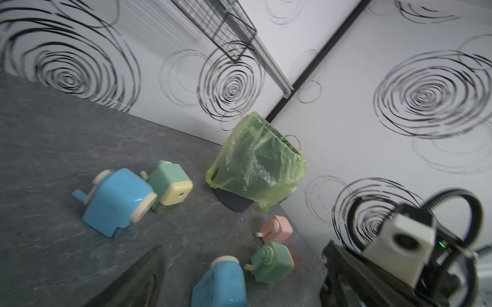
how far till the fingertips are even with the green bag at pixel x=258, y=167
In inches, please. About 11.6 inches
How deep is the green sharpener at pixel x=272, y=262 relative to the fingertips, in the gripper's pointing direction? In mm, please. About 171 millimeters
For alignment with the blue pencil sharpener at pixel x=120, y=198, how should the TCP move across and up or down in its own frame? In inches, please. Left 6.8 inches and down 2.8 inches
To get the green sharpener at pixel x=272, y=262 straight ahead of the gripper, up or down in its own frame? Down
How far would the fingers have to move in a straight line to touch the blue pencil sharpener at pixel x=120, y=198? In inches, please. About 8.8 inches
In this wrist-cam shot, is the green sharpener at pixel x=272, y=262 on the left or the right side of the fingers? Right
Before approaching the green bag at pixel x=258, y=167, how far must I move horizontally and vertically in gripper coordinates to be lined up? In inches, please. Right 1.4 inches and down 4.9 inches
